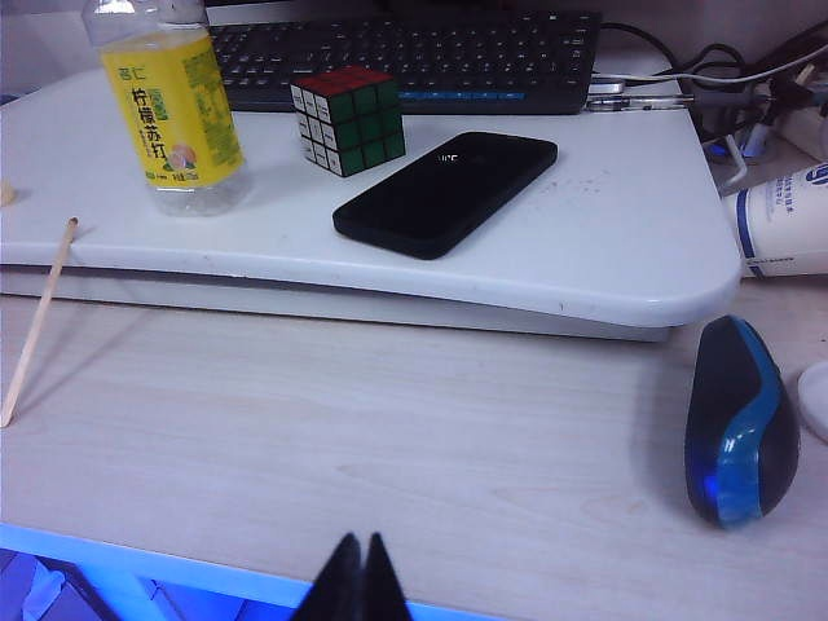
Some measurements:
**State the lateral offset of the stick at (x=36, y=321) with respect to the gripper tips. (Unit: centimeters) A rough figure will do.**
left: 24

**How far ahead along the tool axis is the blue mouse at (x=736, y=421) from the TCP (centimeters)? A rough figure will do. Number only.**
11

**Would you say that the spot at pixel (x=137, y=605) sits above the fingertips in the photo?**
no

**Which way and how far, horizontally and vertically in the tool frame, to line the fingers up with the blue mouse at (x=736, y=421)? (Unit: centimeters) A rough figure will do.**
right: 13, down: 7

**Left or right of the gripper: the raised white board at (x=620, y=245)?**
right

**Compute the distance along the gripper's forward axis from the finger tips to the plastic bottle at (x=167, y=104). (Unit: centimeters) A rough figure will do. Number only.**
30

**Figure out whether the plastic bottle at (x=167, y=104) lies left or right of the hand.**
left

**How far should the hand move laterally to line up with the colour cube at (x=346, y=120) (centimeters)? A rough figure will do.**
left: 5

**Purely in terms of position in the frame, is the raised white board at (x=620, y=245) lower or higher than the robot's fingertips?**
higher

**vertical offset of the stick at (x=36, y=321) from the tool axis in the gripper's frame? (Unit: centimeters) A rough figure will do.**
down: 12

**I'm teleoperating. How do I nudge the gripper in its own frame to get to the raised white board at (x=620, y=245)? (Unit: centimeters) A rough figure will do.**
right: 11, down: 6, forward: 23

